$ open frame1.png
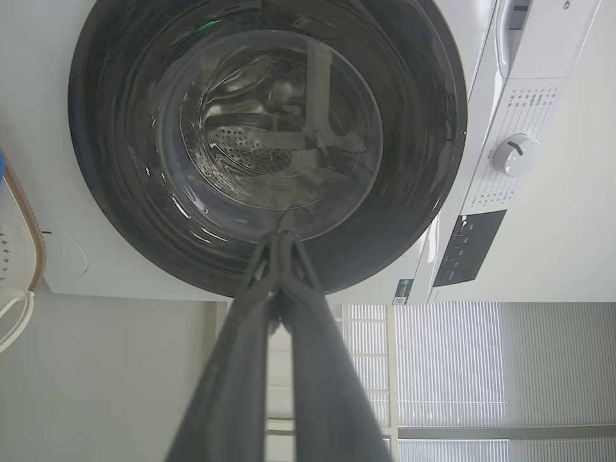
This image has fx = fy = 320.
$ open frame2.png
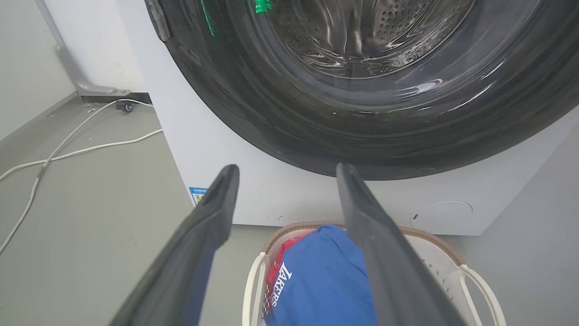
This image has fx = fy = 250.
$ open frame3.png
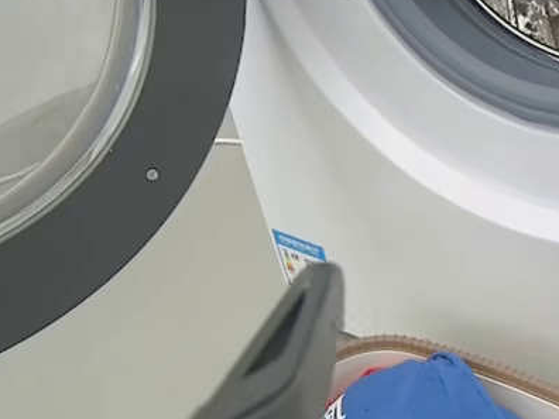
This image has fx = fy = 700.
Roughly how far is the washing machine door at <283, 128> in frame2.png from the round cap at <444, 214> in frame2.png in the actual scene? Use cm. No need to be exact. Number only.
37
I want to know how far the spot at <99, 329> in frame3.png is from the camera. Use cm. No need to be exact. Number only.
91
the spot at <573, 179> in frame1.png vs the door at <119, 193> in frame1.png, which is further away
spot at <573, 179> in frame1.png
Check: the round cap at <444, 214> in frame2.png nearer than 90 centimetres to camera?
Yes.
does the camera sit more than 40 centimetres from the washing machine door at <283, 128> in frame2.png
No.
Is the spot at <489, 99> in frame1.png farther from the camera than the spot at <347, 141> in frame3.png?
No.
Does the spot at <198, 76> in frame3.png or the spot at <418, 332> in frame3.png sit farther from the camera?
spot at <418, 332> in frame3.png
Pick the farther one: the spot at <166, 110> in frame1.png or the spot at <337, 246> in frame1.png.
spot at <337, 246> in frame1.png
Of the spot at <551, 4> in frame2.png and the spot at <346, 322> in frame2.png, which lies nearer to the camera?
spot at <551, 4> in frame2.png
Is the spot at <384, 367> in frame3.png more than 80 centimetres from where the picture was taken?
No.
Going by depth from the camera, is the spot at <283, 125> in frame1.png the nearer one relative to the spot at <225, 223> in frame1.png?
Yes.
